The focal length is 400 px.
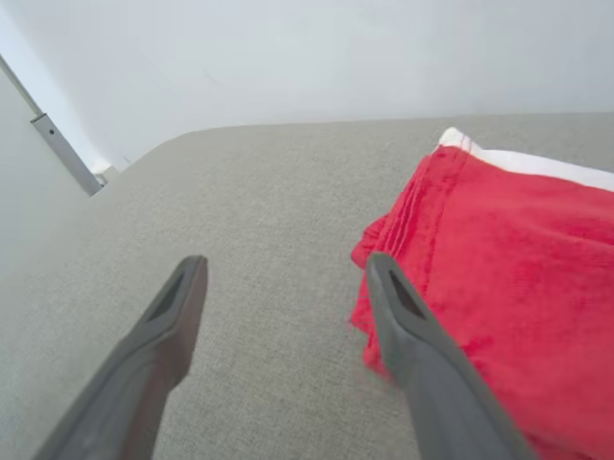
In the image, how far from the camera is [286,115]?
74.3 cm

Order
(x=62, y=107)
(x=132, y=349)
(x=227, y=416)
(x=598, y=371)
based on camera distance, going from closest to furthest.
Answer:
(x=132, y=349)
(x=598, y=371)
(x=227, y=416)
(x=62, y=107)

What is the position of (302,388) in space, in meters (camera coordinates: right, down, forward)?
(-0.002, 0.089, 0.220)

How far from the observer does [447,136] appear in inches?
9.62

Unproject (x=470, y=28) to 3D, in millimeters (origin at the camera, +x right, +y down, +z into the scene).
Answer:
(201, -247, 503)

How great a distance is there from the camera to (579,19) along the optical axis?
0.44 metres

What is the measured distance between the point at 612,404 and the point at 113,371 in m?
0.16

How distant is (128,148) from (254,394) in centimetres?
103.6

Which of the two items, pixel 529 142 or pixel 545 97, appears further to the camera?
pixel 545 97

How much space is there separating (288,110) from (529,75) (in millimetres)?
385

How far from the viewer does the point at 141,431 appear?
6.6 centimetres

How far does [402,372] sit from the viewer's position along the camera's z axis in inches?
3.19

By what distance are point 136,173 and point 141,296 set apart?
288mm

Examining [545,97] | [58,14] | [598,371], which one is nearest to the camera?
[598,371]

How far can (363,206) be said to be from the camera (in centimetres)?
31.7

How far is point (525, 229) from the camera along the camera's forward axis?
187 millimetres

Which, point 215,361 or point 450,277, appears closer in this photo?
point 450,277

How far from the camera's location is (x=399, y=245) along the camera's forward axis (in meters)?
0.21

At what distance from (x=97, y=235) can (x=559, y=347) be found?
0.45 metres

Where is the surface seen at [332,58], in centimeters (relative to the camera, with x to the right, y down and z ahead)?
(3.9, -26.2, 62.5)

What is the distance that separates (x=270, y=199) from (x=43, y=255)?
1.000 ft

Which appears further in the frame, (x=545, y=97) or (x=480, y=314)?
(x=545, y=97)

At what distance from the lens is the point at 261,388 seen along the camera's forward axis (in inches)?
8.99
